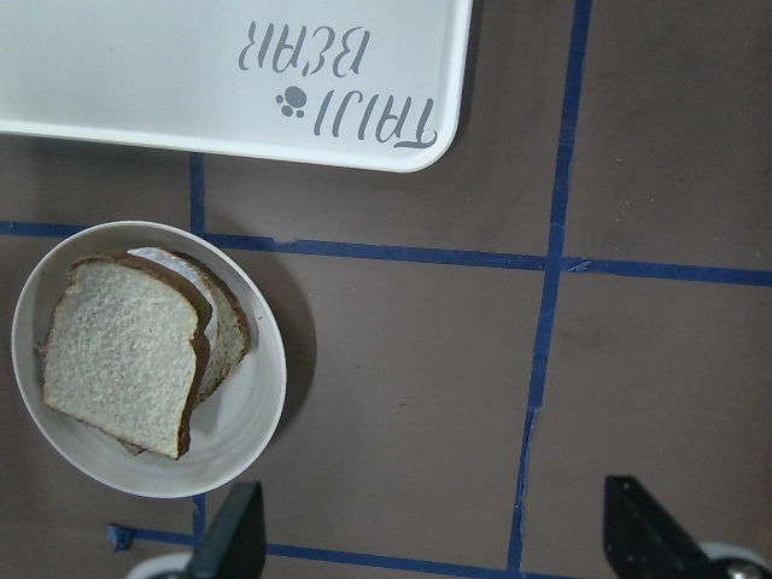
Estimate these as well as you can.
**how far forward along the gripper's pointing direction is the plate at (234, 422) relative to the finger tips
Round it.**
10 in along the approach axis.

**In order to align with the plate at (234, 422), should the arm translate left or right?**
I'm going with left.

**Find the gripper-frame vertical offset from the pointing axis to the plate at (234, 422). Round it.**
It's 3 in down.

